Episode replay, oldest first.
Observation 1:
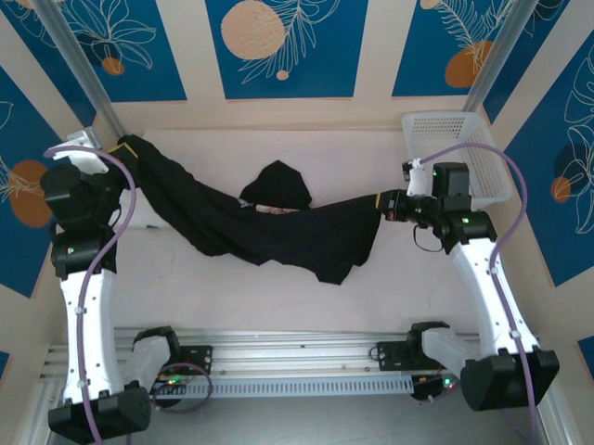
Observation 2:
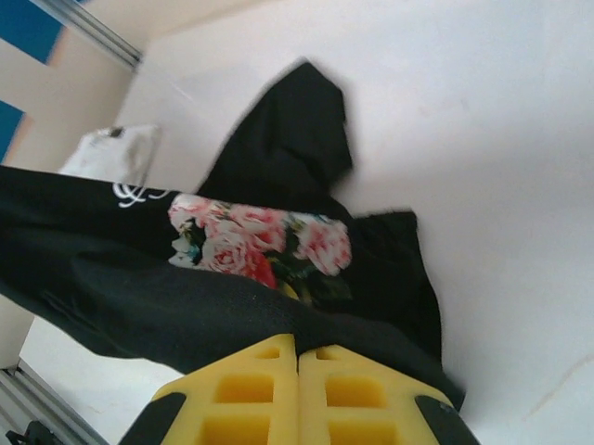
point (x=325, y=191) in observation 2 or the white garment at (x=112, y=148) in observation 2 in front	point (x=325, y=191) in observation 2
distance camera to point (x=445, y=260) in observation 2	31.8 cm
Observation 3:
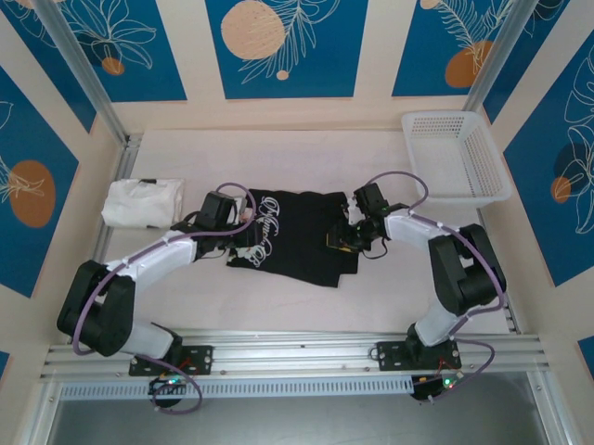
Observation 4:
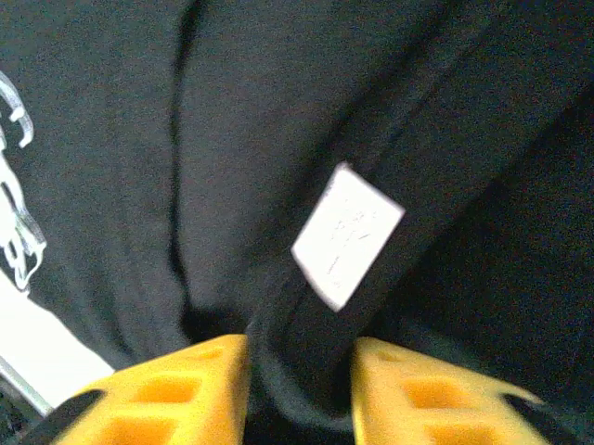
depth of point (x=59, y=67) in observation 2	75.1 cm
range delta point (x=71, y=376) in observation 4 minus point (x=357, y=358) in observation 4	20.6 cm
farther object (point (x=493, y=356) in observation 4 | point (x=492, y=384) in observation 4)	point (x=493, y=356) in observation 4
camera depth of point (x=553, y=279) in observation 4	7.9 cm
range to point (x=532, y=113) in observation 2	31.7 cm
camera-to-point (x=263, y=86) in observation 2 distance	53.2 cm
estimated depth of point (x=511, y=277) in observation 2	28.6 cm
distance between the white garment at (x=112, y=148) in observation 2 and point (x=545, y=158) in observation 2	63.8 cm
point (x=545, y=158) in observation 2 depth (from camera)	30.0 cm
